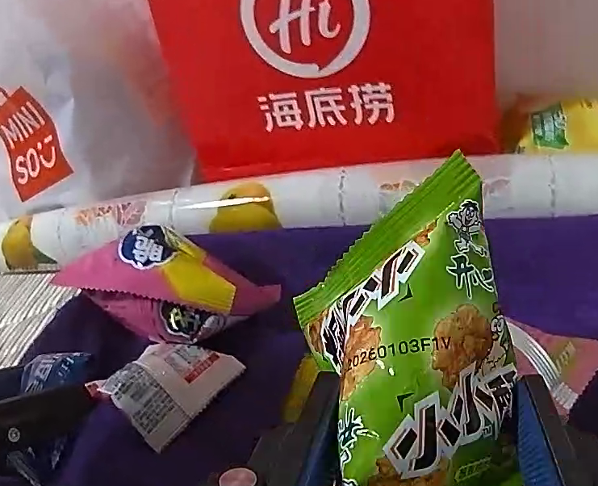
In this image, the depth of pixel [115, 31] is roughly 356 mm.
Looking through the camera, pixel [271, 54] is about 309 mm away.
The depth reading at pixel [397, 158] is 323 mm.
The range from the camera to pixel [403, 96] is 296 mm.
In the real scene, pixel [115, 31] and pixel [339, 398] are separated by 362 mm, point to point.
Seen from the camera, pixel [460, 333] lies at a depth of 96 mm.
